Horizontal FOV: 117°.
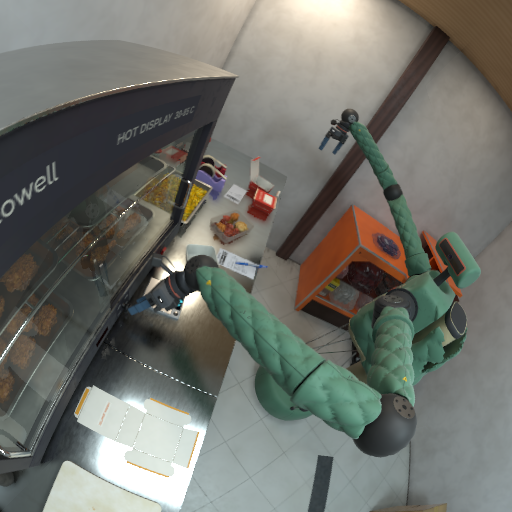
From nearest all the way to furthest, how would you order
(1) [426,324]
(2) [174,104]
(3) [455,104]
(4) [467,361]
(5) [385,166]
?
1. (2) [174,104]
2. (1) [426,324]
3. (5) [385,166]
4. (3) [455,104]
5. (4) [467,361]

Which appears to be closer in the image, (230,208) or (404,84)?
(230,208)

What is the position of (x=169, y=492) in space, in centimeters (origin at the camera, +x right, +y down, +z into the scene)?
(-20.4, 55.7, 37.8)

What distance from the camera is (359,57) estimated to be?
1296mm

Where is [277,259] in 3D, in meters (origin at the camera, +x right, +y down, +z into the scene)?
(0.221, 0.036, 2.569)

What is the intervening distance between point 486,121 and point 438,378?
2.417 metres

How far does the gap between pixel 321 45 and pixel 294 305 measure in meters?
2.175

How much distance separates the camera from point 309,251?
2.532 metres

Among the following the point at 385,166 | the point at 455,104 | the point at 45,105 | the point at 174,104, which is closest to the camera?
the point at 45,105

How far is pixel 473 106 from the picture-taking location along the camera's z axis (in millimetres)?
1202

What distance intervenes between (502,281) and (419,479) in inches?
79.52

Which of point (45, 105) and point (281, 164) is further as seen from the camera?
point (281, 164)

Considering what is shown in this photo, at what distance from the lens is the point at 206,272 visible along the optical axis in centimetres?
52.5

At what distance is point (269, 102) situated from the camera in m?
1.689

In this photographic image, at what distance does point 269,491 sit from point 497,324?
7.582 ft

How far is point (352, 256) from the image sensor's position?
5.590 ft

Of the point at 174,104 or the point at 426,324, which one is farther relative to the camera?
the point at 426,324

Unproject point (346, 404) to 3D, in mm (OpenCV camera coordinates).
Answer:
(138, 227, 320)

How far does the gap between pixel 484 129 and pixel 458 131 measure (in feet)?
0.938

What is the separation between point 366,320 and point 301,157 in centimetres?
145.3

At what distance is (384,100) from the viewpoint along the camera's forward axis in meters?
1.446

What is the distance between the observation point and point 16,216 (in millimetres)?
146

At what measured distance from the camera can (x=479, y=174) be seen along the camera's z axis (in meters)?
1.524
